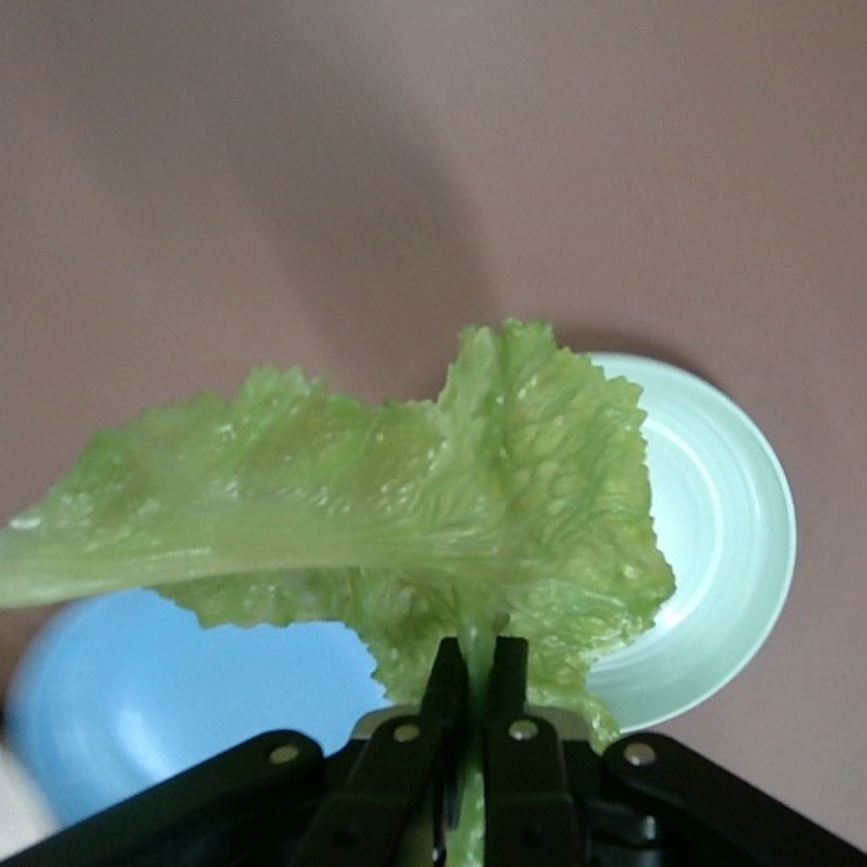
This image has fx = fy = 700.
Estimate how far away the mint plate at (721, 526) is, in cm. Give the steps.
Real size: about 16.9 cm
Opposite edges: (693, 707), (695, 380)
Size in the image = sqrt((695 - 693)^2 + (707 - 380)^2) = 327 px
Depth = focal length * real size / size in the image = 700 * 16.9 / 327 = 36.2 cm
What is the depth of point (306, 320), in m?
0.33
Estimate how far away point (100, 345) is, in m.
0.33
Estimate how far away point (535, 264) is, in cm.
32.8
